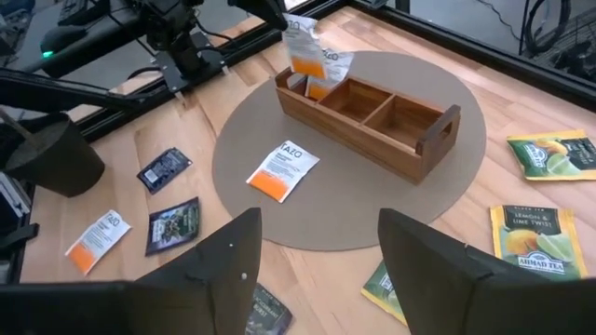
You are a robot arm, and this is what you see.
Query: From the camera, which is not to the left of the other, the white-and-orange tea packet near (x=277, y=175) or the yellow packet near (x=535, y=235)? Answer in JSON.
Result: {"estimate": "the yellow packet"}
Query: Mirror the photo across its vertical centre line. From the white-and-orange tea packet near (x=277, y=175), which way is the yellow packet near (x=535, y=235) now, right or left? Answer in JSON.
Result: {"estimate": "left"}
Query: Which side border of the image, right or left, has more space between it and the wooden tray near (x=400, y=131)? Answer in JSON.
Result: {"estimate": "left"}
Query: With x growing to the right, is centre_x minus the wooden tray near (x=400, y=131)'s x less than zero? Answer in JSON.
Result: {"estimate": "yes"}
